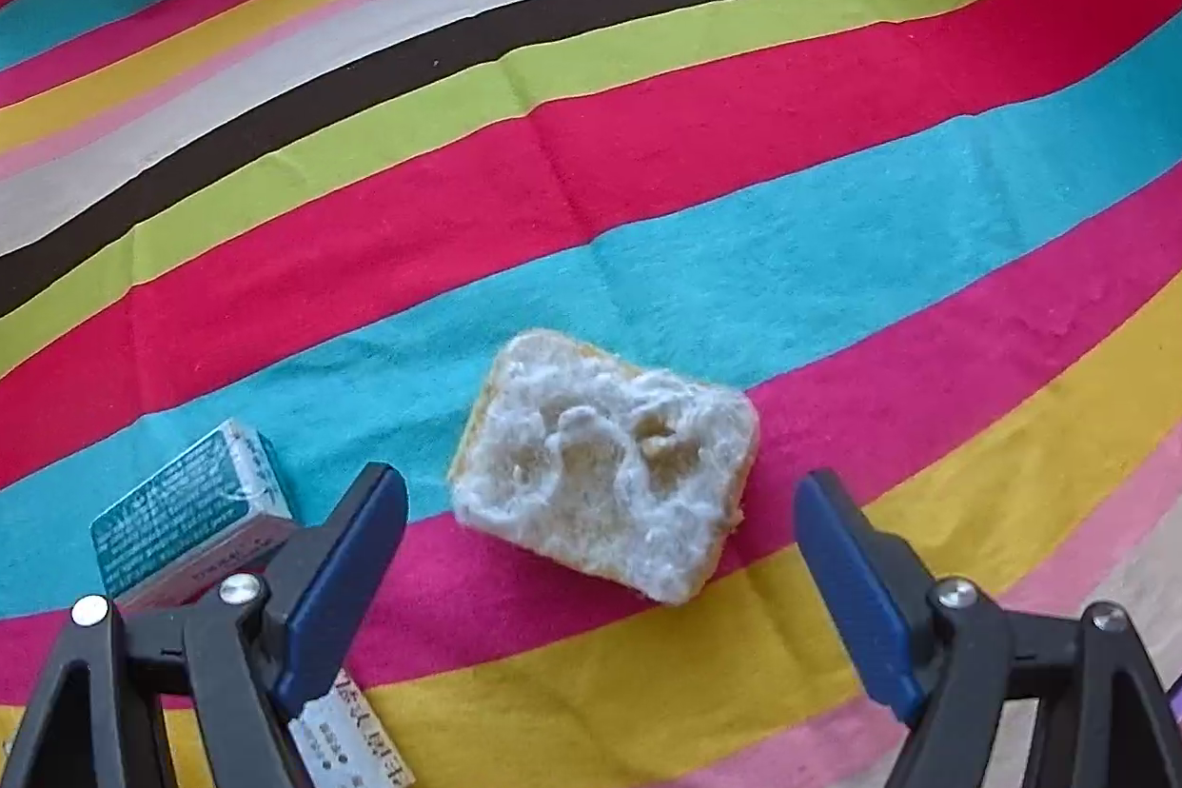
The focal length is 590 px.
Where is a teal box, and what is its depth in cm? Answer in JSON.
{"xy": [189, 515], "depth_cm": 12.1}
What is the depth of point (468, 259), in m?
0.184
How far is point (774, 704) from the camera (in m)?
0.116
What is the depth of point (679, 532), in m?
0.112
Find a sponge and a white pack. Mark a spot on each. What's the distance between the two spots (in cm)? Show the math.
Sponge: pixel (603, 472), depth ≈ 11.9 cm
White pack: pixel (353, 761), depth ≈ 9.5 cm
Difference in the image plane ≈ 9.0 cm
Depth difference = 11.9 − 9.5 = 2.4 cm
Total distance = √(difference in the image plane² + depth difference²) = √(9.0² + 2.4²) = 9.3 cm
